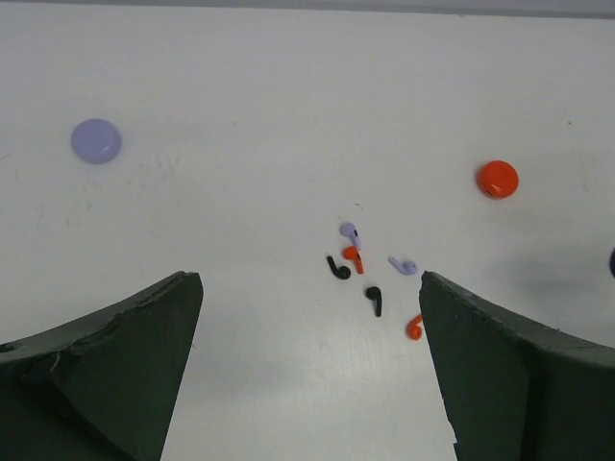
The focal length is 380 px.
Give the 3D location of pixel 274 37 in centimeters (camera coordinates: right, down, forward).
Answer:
(-4.4, -25.9, 49.4)

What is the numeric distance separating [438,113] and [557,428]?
49.2 centimetres

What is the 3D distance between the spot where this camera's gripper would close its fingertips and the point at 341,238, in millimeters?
281

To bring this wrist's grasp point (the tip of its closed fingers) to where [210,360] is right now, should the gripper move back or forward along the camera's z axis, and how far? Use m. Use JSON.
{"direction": "forward", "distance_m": 0.222}

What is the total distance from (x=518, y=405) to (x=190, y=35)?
1.738 feet

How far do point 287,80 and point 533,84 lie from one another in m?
0.357

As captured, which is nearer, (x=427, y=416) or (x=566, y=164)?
(x=427, y=416)

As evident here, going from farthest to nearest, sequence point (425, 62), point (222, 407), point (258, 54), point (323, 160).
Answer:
point (425, 62), point (258, 54), point (323, 160), point (222, 407)

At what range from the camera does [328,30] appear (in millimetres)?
511

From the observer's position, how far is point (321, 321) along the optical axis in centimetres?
39.8

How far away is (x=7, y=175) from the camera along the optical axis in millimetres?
393

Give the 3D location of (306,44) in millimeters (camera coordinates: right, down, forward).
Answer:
(-2, -252, 498)

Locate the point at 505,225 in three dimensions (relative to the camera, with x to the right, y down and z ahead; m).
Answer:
(0.246, -0.011, 0.464)

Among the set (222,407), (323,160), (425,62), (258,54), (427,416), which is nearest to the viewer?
(222,407)

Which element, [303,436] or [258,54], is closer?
[303,436]

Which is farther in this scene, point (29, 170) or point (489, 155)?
point (489, 155)

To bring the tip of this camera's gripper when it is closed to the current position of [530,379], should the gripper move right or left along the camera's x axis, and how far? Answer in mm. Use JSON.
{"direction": "right", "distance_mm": 43}

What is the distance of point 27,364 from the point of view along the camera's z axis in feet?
0.202

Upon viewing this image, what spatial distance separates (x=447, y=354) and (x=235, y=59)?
1.518 ft

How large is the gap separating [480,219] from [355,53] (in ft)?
0.900

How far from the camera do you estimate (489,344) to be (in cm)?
8.9

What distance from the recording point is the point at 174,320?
124 mm

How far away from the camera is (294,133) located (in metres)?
0.457

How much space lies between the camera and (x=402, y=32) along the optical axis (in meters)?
0.529

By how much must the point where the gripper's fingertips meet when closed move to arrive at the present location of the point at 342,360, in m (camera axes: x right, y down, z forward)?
(0.036, 0.113, 0.241)

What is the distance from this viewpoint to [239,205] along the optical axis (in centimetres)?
42.1

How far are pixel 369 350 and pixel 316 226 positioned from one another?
146 millimetres
